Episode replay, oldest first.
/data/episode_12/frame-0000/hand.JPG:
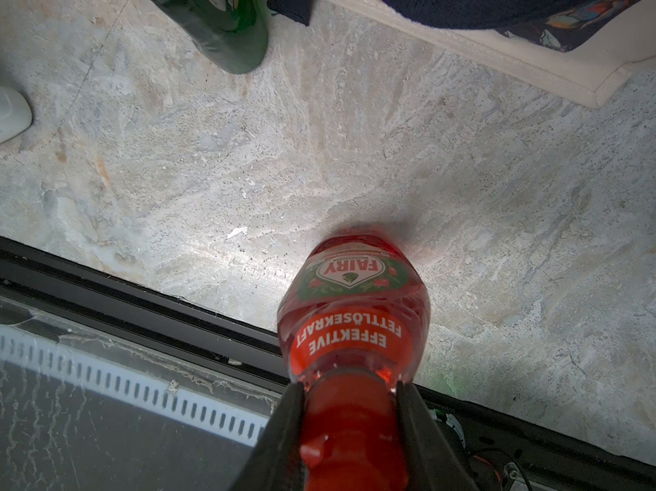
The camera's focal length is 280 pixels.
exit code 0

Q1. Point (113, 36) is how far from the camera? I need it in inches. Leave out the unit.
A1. 10.4

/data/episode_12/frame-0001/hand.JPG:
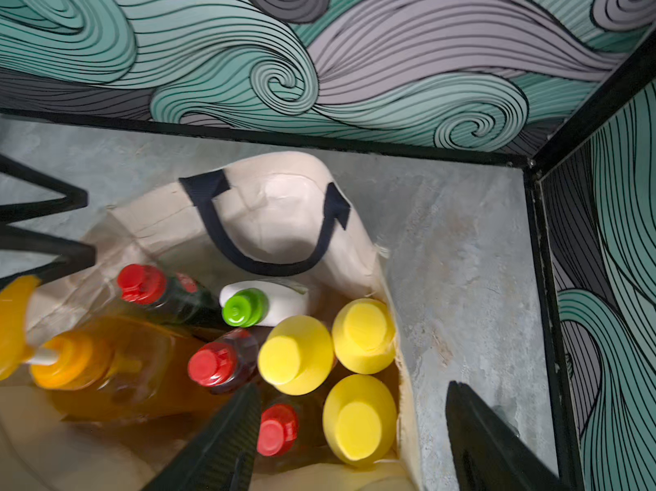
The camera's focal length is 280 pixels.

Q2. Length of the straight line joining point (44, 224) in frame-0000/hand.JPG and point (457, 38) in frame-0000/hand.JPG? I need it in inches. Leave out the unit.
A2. 16.9

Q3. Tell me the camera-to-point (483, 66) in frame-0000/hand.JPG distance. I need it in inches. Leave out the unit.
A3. 8.9

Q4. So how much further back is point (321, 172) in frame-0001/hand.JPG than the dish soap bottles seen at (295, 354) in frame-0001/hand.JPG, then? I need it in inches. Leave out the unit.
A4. 4.0

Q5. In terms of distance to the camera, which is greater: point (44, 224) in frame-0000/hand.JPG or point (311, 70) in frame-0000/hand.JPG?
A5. point (44, 224) in frame-0000/hand.JPG

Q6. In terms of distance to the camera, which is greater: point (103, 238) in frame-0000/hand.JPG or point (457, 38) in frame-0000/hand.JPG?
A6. point (103, 238) in frame-0000/hand.JPG

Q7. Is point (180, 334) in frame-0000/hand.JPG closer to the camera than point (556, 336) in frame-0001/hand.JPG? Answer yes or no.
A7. Yes.

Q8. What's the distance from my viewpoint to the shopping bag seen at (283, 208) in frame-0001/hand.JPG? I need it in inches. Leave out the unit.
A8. 12.6

